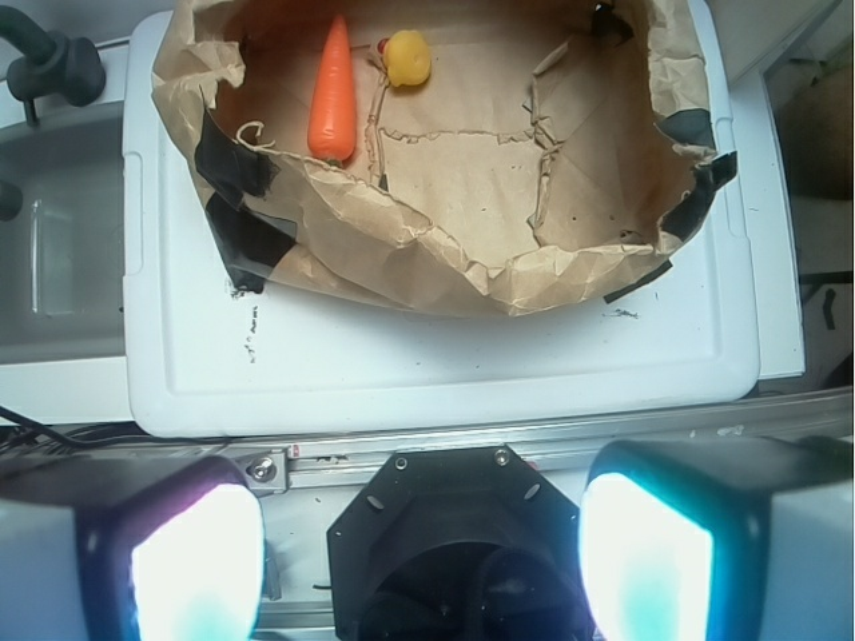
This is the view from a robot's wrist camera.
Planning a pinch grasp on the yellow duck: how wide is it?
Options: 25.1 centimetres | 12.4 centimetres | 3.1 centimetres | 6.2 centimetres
3.1 centimetres
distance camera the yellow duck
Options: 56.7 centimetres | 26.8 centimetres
26.8 centimetres
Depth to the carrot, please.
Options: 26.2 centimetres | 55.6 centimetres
26.2 centimetres
